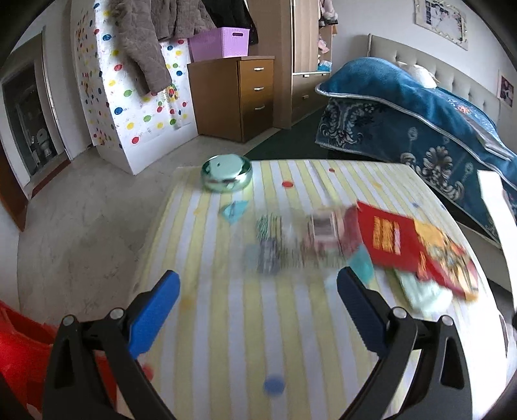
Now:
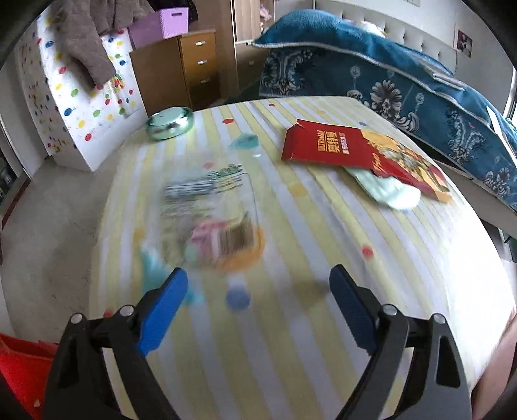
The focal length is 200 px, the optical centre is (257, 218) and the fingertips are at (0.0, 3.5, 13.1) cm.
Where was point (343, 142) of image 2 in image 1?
[396, 237]
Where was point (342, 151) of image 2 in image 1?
[394, 247]
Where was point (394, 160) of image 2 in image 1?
[438, 260]
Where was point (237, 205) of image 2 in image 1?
[290, 301]
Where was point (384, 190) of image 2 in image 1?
[421, 296]
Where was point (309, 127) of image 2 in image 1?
[367, 211]
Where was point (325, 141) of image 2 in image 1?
[380, 233]
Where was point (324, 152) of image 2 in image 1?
[378, 248]
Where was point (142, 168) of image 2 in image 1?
[194, 221]
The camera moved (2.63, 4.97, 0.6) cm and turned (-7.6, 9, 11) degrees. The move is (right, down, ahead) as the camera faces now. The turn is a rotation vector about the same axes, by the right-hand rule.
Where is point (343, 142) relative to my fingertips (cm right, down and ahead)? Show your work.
In image 1: (396, 237)
Lens distortion: too large to triangulate
Depth by eye ≈ 18.7 cm
Right of the camera ≈ 9.0 cm
Down from the camera ≈ -8.0 cm
From the fingertips = (right, down, depth) - fingertips = (9.0, -8.0, 18.7) - (0.0, 3.5, 13.1) = (9.0, -11.5, 5.6) cm
If I closed now, would that point be between the fingertips? no
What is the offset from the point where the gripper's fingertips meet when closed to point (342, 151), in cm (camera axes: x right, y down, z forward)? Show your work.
In image 1: (394, 247)
Lens distortion: too large to triangulate
Depth by eye ≈ 17.9 cm
Right of the camera ≈ 8.4 cm
Down from the camera ≈ -6.7 cm
From the fingertips = (right, down, depth) - fingertips = (8.4, -6.7, 17.9) - (0.0, 3.5, 13.1) = (8.4, -10.2, 4.8) cm
If I closed now, would that point be between the fingertips? no
